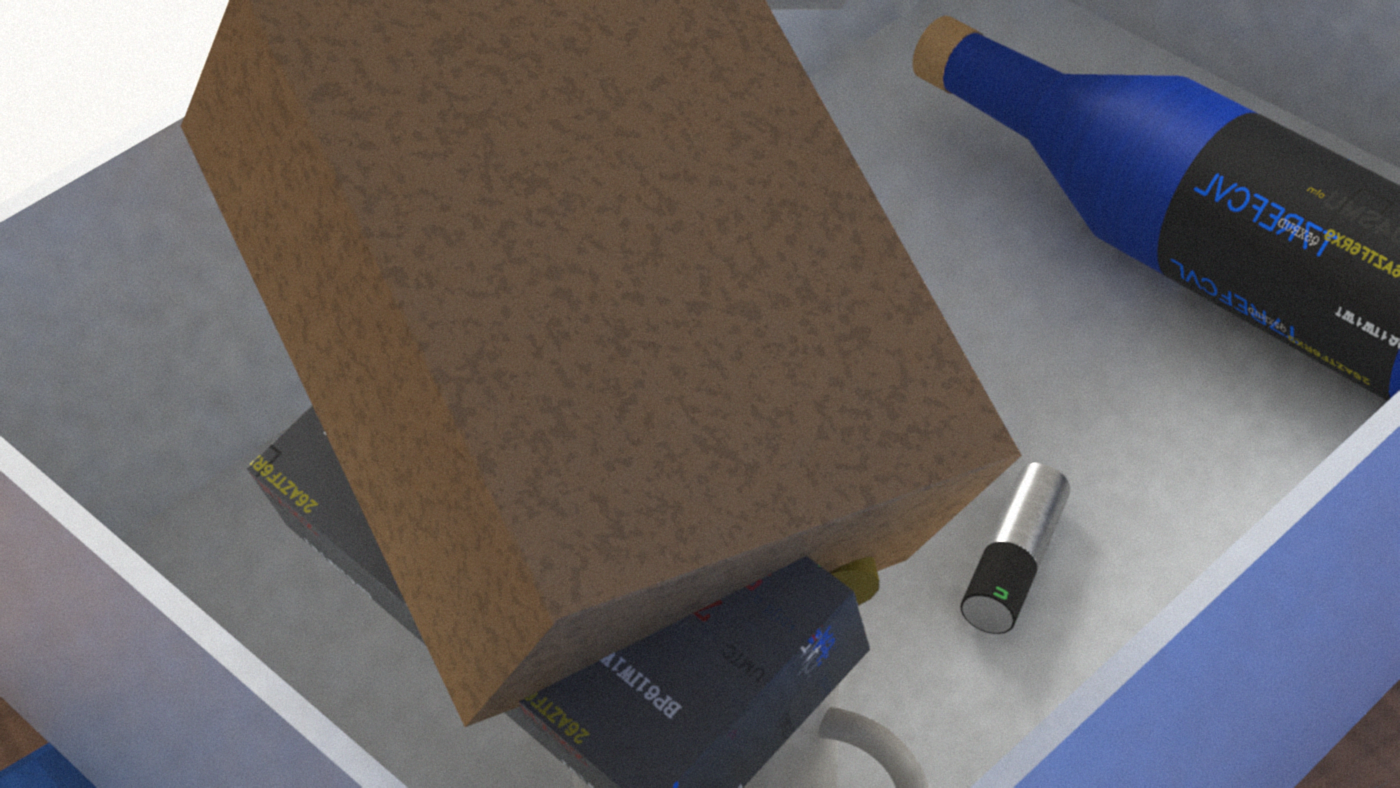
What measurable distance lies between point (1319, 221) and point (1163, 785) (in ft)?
0.964

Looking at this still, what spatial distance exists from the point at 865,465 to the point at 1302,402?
0.337 metres

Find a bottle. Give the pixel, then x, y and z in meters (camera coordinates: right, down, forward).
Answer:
[1205,196], at (0.200, -0.078, 0.968)

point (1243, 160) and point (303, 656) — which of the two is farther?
point (1243, 160)

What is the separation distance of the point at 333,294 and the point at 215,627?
0.100m

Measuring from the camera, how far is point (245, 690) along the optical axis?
67.9cm

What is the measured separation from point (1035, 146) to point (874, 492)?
38.1cm

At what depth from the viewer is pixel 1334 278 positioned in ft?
3.075

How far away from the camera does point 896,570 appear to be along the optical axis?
918 millimetres

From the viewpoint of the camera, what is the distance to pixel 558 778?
85.5 cm

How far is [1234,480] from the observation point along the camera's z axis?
0.946 meters

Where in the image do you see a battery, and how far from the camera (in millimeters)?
[1015,549], 897 millimeters

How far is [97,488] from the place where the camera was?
917 mm

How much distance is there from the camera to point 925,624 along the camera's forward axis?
35.42 inches

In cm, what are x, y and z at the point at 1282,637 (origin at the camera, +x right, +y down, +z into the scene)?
(17.9, 7.5, 75.2)

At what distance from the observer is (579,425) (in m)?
0.668

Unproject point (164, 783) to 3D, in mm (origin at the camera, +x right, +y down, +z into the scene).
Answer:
(-173, 126, 793)

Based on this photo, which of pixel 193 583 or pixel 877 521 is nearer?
pixel 877 521

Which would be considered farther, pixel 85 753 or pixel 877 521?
pixel 85 753
